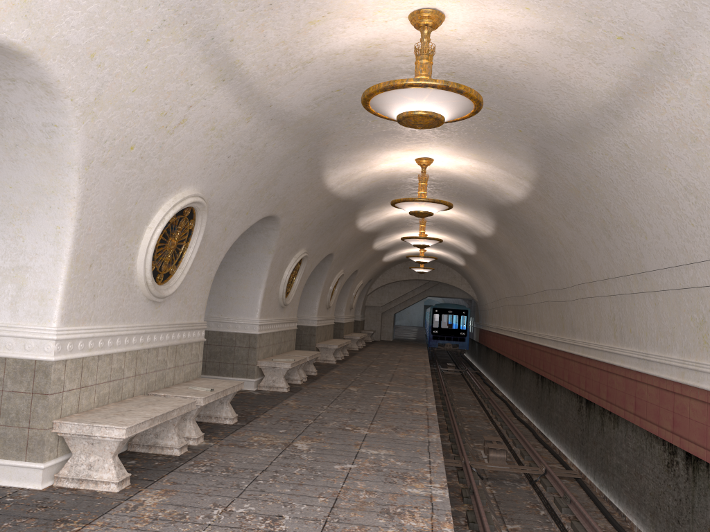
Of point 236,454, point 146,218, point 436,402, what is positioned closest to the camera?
point 146,218

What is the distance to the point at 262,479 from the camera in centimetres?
533

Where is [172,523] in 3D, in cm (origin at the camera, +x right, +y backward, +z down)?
(-123, -416, 174)

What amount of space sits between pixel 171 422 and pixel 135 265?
1568 mm

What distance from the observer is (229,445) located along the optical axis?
6.52m

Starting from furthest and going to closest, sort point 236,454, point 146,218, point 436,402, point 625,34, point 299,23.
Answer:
1. point 436,402
2. point 236,454
3. point 146,218
4. point 299,23
5. point 625,34

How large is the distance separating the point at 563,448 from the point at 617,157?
7430 millimetres

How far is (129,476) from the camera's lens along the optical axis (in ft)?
16.2

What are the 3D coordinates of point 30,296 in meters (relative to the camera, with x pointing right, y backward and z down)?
(-2.55, -4.83, 0.24)

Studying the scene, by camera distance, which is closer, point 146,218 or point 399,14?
point 399,14

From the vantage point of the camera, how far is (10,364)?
15.8ft

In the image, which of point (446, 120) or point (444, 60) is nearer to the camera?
point (446, 120)

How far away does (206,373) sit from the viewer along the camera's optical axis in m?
10.8

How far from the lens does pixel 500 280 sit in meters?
18.9

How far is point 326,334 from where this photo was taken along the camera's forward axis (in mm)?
18473

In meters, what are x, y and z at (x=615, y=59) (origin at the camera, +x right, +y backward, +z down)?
(2.05, -4.85, -1.63)

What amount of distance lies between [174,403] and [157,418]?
2.04 ft

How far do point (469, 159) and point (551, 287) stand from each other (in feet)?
13.8

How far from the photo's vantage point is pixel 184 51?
4527 millimetres

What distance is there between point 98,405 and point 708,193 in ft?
18.3

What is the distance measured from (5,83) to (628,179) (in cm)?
568

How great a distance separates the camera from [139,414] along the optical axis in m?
5.26

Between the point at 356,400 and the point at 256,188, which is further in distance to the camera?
the point at 356,400
